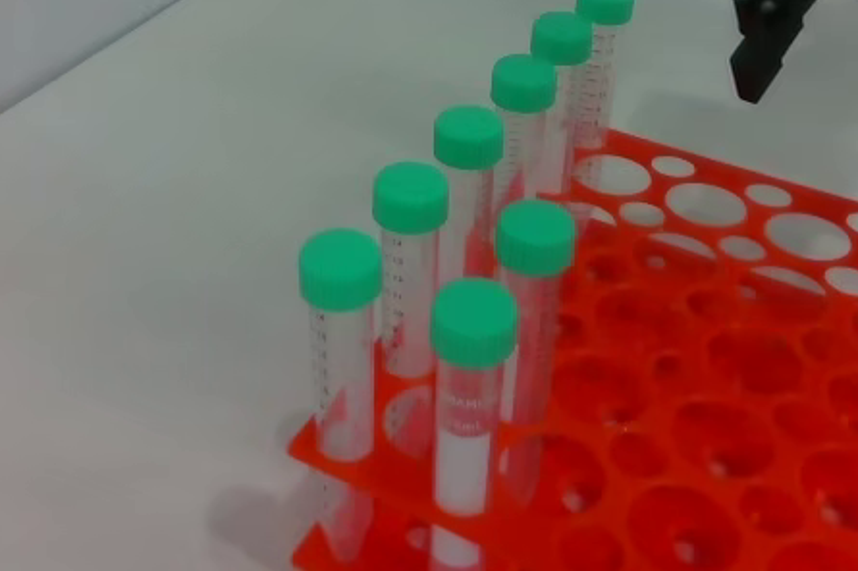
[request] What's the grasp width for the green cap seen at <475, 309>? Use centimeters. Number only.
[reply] 1.9
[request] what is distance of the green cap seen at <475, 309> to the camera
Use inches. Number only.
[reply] 10.7
